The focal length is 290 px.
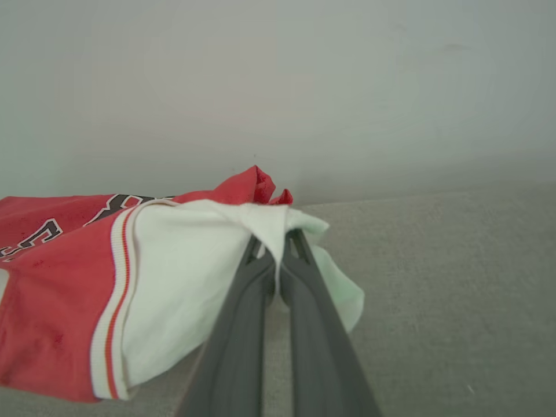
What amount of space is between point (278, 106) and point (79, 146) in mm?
290

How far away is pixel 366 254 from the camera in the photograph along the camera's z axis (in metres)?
0.224

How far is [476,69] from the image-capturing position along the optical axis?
0.299 meters

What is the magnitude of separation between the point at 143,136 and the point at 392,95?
1.050ft

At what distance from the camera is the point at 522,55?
0.284 meters

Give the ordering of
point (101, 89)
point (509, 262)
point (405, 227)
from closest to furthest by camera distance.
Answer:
point (509, 262) < point (405, 227) < point (101, 89)

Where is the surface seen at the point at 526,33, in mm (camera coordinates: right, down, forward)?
(250, -176, 270)

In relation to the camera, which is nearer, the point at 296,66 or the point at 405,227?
the point at 405,227

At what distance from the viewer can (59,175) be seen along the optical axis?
0.434 metres

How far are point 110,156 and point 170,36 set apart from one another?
202mm

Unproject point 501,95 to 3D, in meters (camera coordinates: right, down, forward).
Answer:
(0.257, -0.130, 0.316)

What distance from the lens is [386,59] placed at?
0.975 feet

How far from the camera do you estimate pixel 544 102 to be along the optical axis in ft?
1.047

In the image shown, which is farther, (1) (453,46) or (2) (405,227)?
(1) (453,46)

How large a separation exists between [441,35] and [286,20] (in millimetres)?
157

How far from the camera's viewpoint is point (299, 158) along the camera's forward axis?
0.392 m

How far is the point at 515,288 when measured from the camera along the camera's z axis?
0.184m
